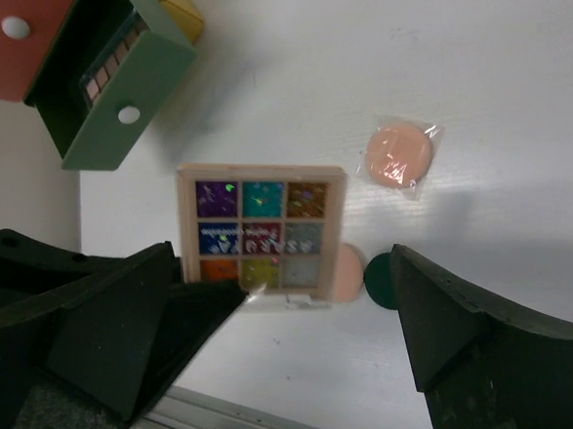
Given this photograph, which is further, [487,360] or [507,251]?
[507,251]

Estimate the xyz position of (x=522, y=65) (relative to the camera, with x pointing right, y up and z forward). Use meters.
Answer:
(0.186, 0.117, 0.292)

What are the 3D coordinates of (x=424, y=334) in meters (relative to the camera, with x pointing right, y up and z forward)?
(0.039, -0.034, 0.109)

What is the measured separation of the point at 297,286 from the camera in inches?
7.18

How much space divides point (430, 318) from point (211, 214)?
9.8 cm

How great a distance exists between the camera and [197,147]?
1.598ft

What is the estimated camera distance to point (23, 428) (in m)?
0.077

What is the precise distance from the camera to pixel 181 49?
368 mm

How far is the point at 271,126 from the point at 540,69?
0.253m

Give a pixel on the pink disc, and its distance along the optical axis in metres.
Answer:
[399, 155], 0.337 metres

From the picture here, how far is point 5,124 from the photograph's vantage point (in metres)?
0.603

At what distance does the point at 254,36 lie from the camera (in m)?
0.438

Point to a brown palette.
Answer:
(110,62)

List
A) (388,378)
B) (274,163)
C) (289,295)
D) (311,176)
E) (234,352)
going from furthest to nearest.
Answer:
(234,352) > (274,163) > (388,378) > (289,295) > (311,176)

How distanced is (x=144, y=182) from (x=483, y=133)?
0.435 m

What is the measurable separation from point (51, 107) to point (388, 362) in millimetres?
459

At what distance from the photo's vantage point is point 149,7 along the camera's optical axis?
0.369 metres

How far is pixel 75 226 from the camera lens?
0.684 meters

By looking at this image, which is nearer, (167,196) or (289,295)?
(289,295)
